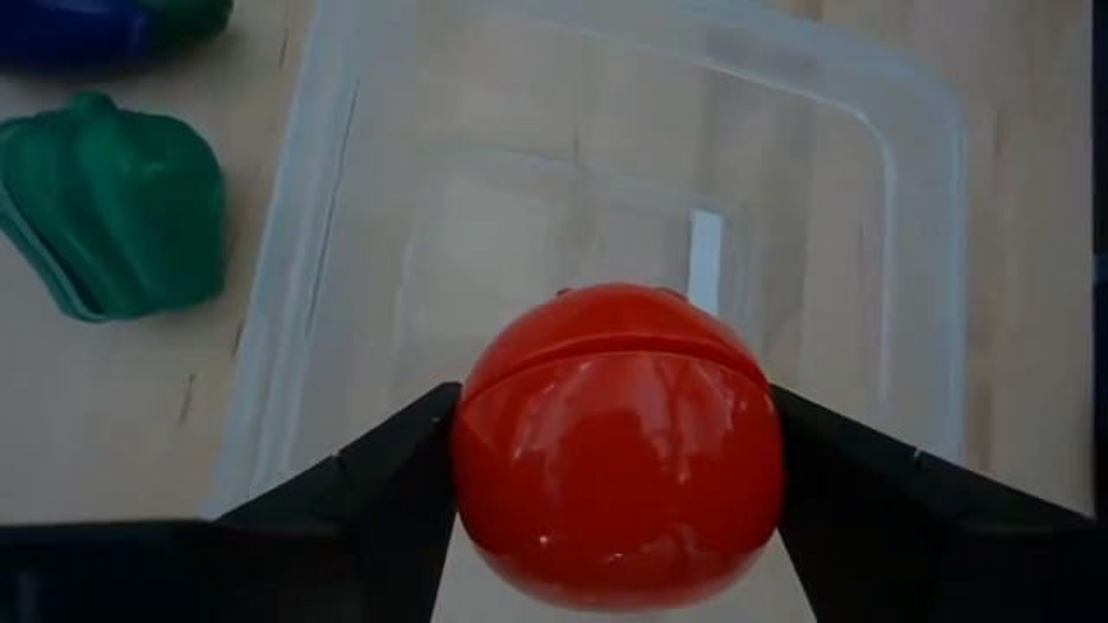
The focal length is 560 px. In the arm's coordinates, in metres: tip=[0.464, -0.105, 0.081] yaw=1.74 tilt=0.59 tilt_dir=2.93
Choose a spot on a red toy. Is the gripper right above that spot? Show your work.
Red toy: pixel (617, 440)
Where the gripper would land: (609, 414)
Offset right in the image ≈ -0.008 m
Offset up in the image ≈ -0.005 m
Image right, in the arm's axes = (cos(yaw), sin(yaw)) = (cos(1.74), sin(1.74)) = (-0.168, 0.986)
Image up, in the arm's axes = (-sin(yaw), cos(yaw)) = (-0.986, -0.168)
Move = offset right · image right + offset up · image up = -0.008 · (-0.168, 0.986) + (-0.005) · (-0.986, -0.168) = (0.006, -0.007) m
Goal = tip + move = (0.464, -0.105) + (0.006, -0.007) = (0.470, -0.112) m
Length of the move = √(0.006² + (-0.007)²) = 0.009 m
Lined up (within 0.02 m)? 0.009 < 0.02, so yes
